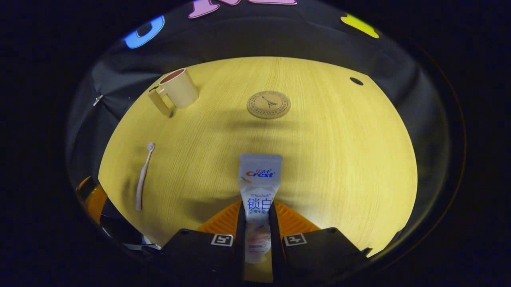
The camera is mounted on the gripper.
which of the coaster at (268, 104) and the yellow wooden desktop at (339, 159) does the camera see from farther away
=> the coaster
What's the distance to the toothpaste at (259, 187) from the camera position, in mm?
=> ~120 millimetres
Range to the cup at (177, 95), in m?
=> ~0.241 metres
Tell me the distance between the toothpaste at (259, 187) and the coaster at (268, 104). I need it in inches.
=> ~7.9 inches
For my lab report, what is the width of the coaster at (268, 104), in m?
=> ~0.092 metres
